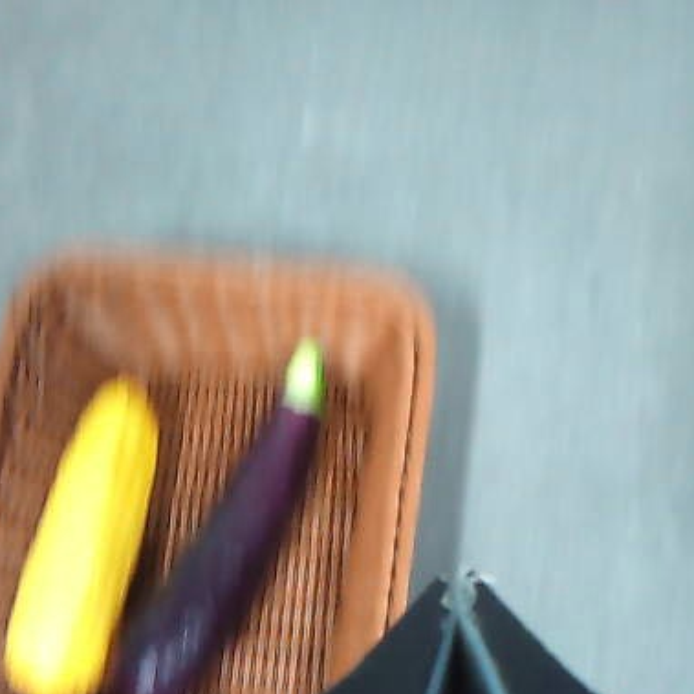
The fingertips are 0.269m off the work surface.
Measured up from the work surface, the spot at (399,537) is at 0.067m.
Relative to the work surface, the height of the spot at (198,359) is 0.020m.
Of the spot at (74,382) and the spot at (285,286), the spot at (74,382) is lower.
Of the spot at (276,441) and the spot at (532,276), the spot at (276,441) is higher.
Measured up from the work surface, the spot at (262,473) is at 0.047m.
